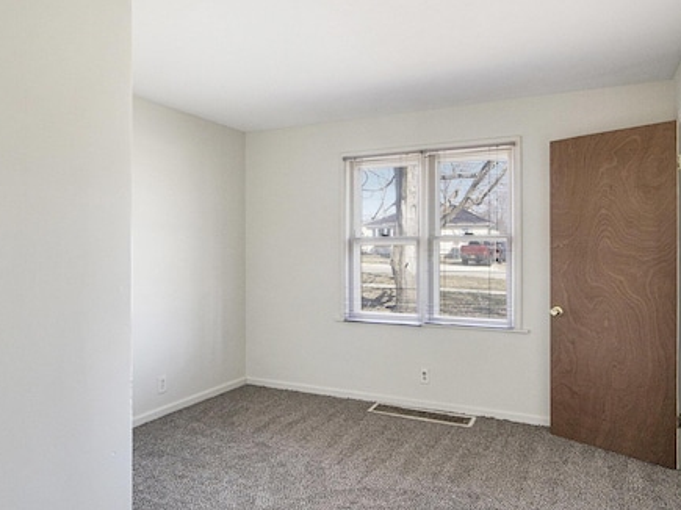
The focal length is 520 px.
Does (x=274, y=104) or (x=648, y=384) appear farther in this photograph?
(x=274, y=104)

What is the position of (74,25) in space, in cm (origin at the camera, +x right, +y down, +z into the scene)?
(-97, -83, 194)

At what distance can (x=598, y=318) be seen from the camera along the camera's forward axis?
3396mm

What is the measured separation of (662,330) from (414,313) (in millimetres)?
1865

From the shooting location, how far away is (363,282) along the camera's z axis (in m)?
4.68

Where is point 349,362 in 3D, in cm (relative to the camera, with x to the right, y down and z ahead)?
(9, 95, 459)

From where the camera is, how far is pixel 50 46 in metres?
1.86

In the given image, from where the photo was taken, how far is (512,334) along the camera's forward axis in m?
3.95

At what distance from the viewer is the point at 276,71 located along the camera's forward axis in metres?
3.35

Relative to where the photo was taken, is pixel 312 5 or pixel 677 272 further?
pixel 677 272

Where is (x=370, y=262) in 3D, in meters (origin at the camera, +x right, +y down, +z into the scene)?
(0.27, 0.07, 4.63)

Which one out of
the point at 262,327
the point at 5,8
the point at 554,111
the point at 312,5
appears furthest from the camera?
the point at 262,327

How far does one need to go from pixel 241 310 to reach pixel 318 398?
1.14 m

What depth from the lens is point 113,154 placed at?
82.3 inches

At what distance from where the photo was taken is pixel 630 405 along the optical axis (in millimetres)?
3235

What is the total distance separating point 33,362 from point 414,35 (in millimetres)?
2331

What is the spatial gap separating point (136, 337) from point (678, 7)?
12.7 ft

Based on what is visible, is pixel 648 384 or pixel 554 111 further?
pixel 554 111

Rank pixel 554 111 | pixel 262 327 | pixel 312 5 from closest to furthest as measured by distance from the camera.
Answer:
pixel 312 5, pixel 554 111, pixel 262 327

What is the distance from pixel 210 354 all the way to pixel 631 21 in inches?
153

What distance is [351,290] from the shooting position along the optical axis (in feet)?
15.3

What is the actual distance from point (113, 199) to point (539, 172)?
9.82ft

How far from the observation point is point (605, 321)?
3.36m
